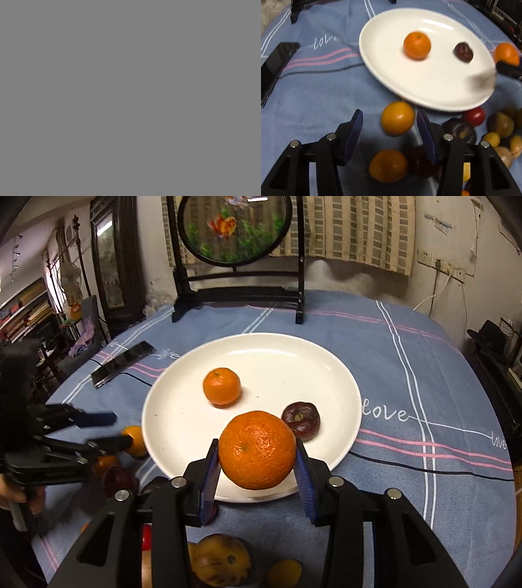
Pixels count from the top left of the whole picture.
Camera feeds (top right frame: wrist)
The smooth yellow-orange fruit near (397, 118) is roughly 4 cm across.
The estimated depth of the smooth yellow-orange fruit near (397, 118) from the camera is 12 cm.
